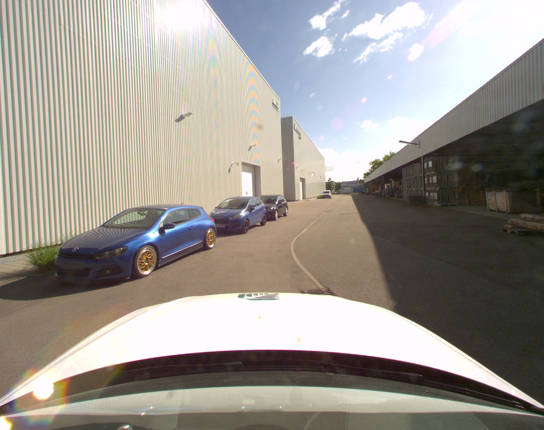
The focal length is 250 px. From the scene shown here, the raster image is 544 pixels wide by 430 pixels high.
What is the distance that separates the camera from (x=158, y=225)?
18.0 ft

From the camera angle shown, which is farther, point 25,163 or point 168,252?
point 25,163

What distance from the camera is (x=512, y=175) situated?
31186mm

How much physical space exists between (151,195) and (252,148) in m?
14.1

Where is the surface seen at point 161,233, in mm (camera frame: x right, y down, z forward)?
(-2439, 402, 5361)

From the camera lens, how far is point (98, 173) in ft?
28.8

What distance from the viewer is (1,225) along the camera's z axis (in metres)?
6.17

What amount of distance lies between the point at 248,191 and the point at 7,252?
62.6 ft

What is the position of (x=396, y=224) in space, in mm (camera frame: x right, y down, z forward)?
(4958, 329, 10555)

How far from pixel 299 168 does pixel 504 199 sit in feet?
123

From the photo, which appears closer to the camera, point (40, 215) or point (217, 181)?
point (40, 215)

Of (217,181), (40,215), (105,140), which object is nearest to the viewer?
(40,215)

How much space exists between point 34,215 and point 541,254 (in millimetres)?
12243

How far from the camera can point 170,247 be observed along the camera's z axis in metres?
5.61

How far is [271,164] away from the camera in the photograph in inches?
1177

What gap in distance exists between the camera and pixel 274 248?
7.35 m

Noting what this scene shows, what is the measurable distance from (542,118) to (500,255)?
17301mm

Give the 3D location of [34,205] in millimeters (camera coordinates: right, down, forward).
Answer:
(-7002, -260, 6906)

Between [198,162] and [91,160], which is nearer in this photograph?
[91,160]

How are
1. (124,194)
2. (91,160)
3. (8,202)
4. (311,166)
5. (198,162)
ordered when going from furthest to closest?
(311,166) > (198,162) > (124,194) > (91,160) > (8,202)

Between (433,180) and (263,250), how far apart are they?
55.8ft

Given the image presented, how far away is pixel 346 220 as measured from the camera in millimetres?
13375

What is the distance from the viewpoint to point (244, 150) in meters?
22.1
